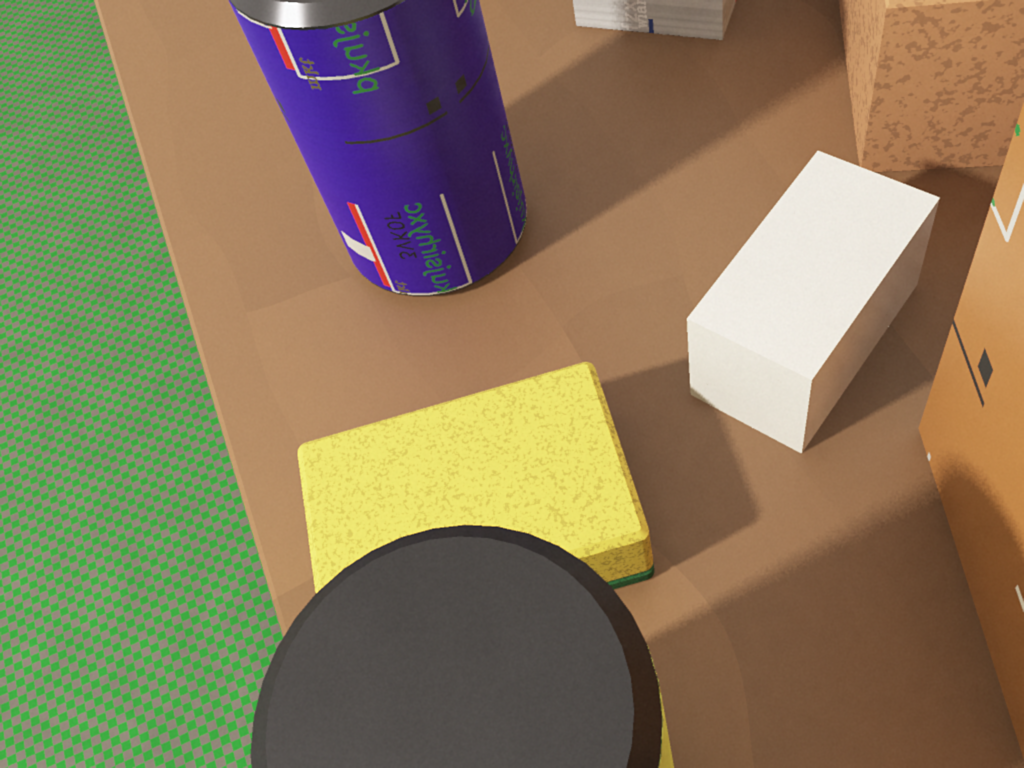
### Need the closer of the sponge at (483, 475) and the surface at (861, 127) to the camera.
[A] the sponge at (483, 475)
[B] the surface at (861, 127)
A

### Can you tell how far the block at (808, 298) is from the camera?
[A] 13 cm
[B] 29 cm
[C] 6 cm
[D] 3 cm
B

### How much distance separates the camera from the surface at (64, 25)?
[A] 198 cm
[B] 104 cm
A

### hey which is further back, the surface at (239, 740) or the surface at (318, 59)
[A] the surface at (239, 740)
[B] the surface at (318, 59)
A

